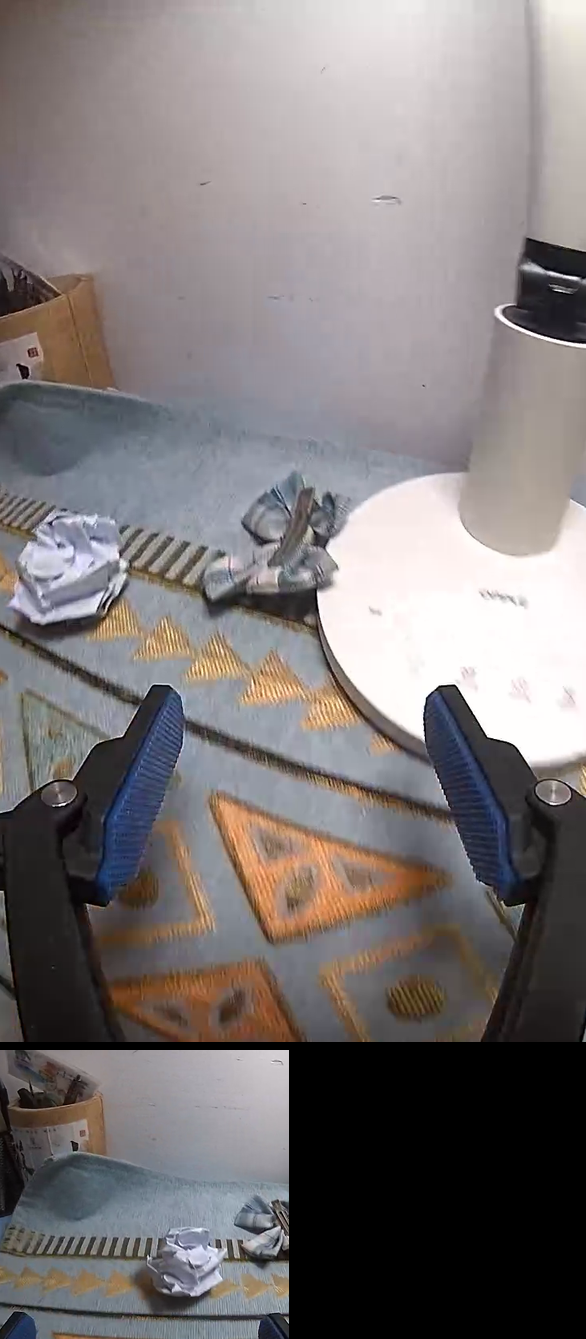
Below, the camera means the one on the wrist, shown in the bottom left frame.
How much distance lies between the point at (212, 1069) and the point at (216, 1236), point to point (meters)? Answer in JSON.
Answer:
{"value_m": 0.172}
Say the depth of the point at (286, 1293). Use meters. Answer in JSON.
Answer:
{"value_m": 0.206}
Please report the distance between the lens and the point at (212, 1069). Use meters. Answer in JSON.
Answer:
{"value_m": 0.289}
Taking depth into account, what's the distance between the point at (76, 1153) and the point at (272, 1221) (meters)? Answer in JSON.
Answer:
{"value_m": 0.188}
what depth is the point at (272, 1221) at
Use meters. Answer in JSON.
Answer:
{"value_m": 0.258}
